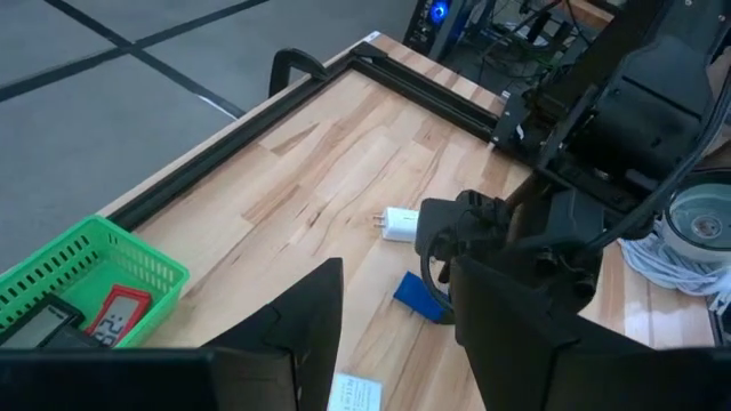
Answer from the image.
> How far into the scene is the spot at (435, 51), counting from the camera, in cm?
199.1 cm
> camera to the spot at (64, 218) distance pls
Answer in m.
1.227 m
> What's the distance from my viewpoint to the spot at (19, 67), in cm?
157.3 cm
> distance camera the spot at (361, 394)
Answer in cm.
34.1 cm
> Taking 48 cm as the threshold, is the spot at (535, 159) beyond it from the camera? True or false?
true
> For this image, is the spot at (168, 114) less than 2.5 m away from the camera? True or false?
true
